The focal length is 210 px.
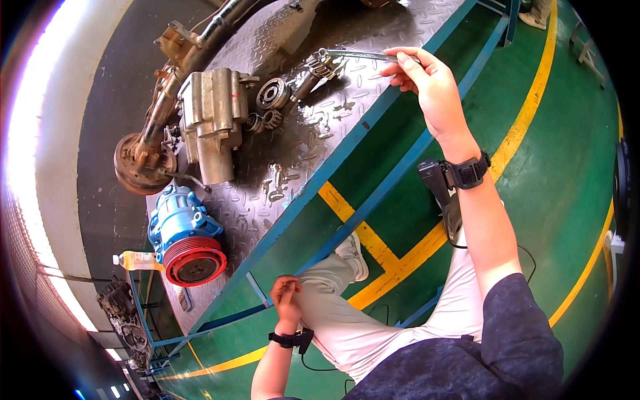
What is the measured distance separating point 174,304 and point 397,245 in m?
0.959

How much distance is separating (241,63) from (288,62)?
8.46 inches

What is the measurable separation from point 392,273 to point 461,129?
0.831 meters

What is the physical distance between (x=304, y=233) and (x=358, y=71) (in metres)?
0.978

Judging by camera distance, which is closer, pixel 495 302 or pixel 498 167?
pixel 495 302

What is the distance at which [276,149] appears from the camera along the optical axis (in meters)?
0.339

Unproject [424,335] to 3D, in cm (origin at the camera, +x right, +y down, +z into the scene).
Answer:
(27.5, 37.8, 37.5)

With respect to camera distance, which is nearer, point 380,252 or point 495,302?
point 495,302

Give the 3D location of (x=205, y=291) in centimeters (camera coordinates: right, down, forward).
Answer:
(-27.4, 24.8, 40.0)

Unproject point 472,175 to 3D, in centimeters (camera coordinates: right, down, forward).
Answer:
(18.9, -1.7, 19.9)

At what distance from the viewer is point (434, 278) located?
28.39 inches

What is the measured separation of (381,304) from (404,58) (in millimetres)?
980

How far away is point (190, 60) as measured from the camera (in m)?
0.339

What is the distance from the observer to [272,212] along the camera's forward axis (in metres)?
0.318

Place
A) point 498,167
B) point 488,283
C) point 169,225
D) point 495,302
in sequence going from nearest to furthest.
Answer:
1. point 495,302
2. point 488,283
3. point 169,225
4. point 498,167

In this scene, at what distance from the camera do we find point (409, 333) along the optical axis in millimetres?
402

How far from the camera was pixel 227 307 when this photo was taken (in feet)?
4.917

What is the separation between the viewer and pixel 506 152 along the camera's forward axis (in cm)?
64.3

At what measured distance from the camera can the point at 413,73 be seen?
0.195 m

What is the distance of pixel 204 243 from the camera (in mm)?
303

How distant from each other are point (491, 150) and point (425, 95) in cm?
87.6

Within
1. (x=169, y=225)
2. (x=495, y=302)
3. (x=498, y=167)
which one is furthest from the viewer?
(x=498, y=167)

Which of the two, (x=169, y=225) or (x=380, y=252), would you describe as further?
(x=380, y=252)
